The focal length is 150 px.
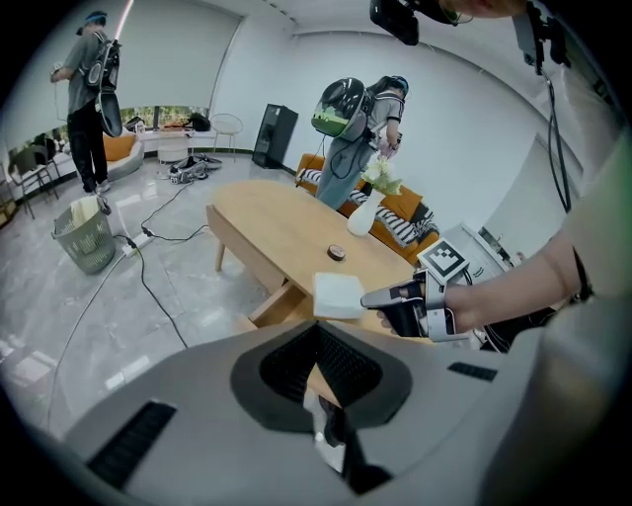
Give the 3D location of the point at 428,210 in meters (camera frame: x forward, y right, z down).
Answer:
(1.548, 1.403, -0.474)

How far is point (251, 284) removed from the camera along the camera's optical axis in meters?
0.767

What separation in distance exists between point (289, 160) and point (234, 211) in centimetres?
253.0

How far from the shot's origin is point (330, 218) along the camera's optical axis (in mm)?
668

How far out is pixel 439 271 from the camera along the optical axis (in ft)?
0.597

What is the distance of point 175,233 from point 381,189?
1.203m

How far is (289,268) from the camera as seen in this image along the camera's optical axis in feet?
1.200

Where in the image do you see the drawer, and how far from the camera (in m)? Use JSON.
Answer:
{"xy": [270, 308], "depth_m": 0.329}

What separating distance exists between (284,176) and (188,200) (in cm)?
165.1

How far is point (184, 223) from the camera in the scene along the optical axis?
2.806ft

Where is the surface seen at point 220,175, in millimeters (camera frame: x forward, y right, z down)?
(1571, -1159, -922)

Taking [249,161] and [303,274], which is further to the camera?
[249,161]

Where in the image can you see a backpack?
[348,129]

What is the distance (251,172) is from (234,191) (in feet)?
5.874

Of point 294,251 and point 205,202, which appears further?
point 205,202

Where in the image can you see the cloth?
[339, 294]

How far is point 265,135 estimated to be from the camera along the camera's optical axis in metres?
2.063

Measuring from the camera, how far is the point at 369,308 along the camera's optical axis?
25.2 centimetres

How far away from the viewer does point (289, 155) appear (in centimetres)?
243.6

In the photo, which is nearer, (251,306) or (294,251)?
(294,251)
